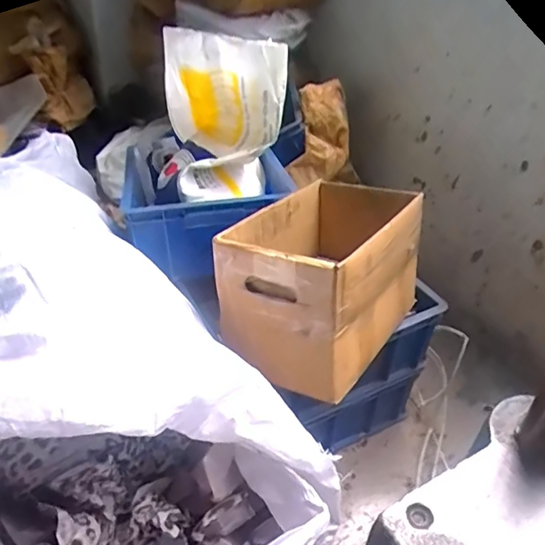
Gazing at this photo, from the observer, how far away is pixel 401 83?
4.094ft

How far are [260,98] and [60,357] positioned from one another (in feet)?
1.851

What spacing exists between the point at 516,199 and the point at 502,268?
6.43 inches

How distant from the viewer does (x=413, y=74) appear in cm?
121.5

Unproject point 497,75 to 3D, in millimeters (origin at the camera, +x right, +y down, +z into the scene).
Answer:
(448, -393, 1031)

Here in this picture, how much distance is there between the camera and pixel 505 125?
105.8 centimetres

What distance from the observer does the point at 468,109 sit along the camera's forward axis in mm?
1119

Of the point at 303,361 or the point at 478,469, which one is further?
the point at 303,361

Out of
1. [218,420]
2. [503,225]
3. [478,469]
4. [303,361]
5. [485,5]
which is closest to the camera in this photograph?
[478,469]

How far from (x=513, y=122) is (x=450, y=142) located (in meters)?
0.164

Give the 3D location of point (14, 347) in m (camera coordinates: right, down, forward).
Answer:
(-0.234, 0.068, 0.470)

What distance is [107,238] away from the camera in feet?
2.681

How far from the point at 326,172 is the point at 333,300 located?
67.8cm

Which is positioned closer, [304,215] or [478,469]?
[478,469]

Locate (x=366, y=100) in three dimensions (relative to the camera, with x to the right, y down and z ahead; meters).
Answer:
(0.243, -0.445, 1.339)

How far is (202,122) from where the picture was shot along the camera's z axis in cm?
96.3

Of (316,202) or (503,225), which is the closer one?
(316,202)

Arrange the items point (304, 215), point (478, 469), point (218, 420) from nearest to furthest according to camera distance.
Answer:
point (478, 469) → point (218, 420) → point (304, 215)

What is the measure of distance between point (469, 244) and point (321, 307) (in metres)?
0.739

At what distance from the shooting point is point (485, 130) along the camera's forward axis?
3.595 ft

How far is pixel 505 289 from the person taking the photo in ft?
3.845

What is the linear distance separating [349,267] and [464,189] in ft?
2.339

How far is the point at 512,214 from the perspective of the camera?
3.667 feet
